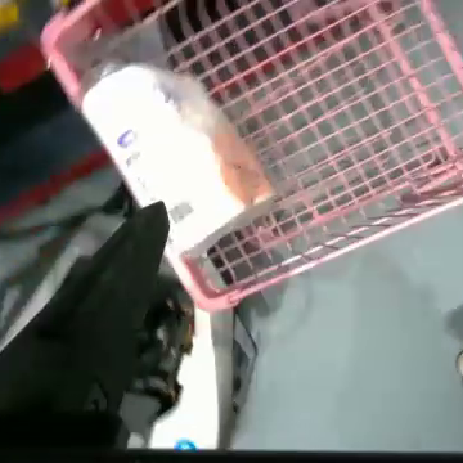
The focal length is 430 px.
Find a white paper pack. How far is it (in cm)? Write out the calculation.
Pixel: (163, 149)
Edge pixels: (126, 66), (227, 228)
Apparent size = sqrt((227 - 126)**2 + (228 - 66)**2) = 191 px
Real size ~ 16.7 cm
Distance = focal length * real size / apparent size = 430 * 16.7 / 191 = 37.6 cm
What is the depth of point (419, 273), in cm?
111.4
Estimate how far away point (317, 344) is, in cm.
113.9
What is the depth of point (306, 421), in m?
1.18
